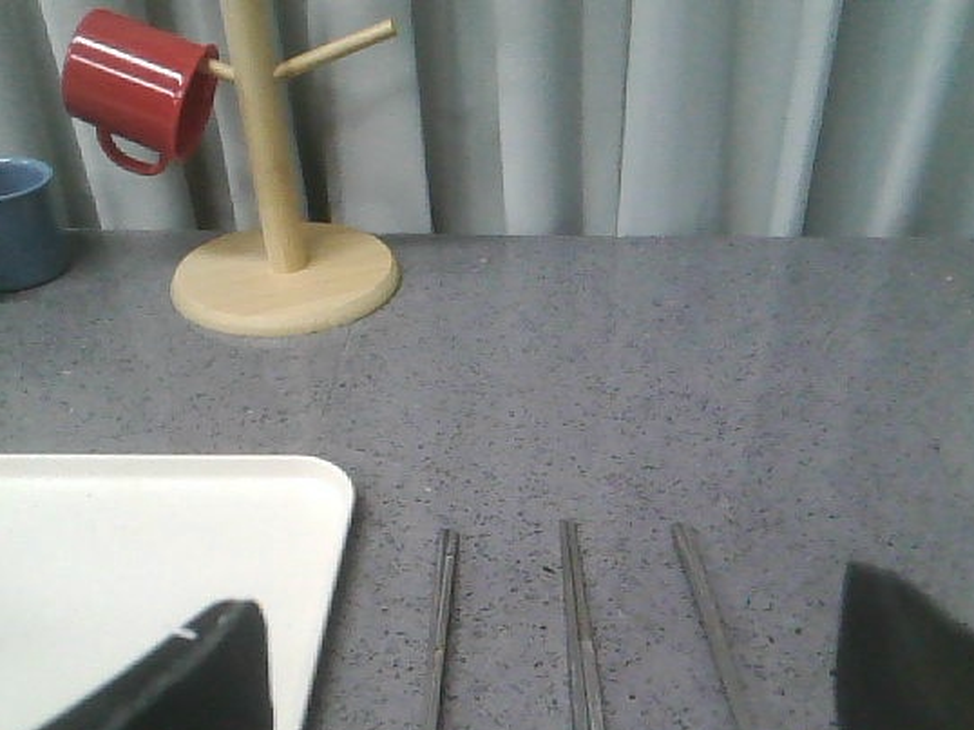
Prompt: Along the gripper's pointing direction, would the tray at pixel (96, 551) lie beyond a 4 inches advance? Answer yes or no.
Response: Yes.

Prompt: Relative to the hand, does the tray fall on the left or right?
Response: Left.

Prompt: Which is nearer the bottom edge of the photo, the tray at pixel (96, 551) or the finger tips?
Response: The finger tips.

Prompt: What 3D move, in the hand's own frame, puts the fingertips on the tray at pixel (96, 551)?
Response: 8.1 inches left / 5.0 inches down / 10.1 inches forward.

